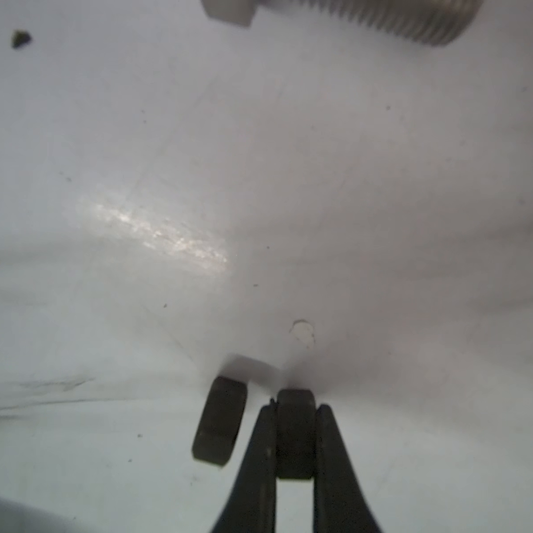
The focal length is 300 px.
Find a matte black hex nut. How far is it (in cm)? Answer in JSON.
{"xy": [218, 428], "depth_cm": 8.9}
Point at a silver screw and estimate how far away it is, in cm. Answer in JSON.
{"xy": [434, 17], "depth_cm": 5.2}
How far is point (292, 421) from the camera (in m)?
0.084
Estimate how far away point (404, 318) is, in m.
0.093
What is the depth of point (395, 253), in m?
0.085
